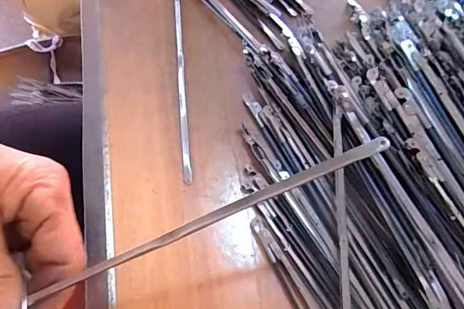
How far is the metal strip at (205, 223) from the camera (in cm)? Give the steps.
Endpoints: (26, 301), (387, 140)
Actual size ~ 16.4 cm
Size in pixels = sqrt((387 - 26)**2 + (301 - 140)**2) = 395 px
Focal length ~ 390 px
Distance = focal length * actual size / size in pixels = 390 * 16.4 / 395 = 16.2 cm
